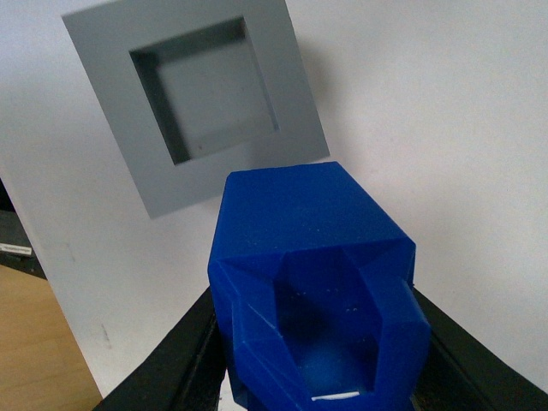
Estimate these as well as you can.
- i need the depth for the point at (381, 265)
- It's 70 millimetres away.
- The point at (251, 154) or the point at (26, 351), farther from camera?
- The point at (26, 351) is further.
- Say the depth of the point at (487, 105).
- Close to 258 millimetres.
